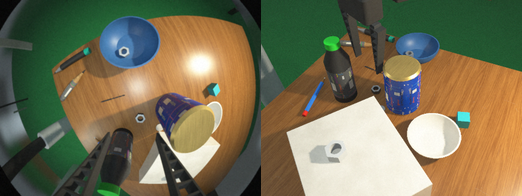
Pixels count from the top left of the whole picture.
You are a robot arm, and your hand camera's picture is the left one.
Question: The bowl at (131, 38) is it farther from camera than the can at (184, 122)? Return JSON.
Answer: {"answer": true}

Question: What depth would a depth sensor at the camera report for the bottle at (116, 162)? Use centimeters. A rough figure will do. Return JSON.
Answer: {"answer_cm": 11}

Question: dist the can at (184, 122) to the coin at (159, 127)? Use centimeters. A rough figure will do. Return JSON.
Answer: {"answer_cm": 13}

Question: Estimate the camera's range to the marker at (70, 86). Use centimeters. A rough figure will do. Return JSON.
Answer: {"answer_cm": 19}

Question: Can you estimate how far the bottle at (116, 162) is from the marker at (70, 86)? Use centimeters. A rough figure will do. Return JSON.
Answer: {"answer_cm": 19}

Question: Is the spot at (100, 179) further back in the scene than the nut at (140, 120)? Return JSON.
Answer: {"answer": true}

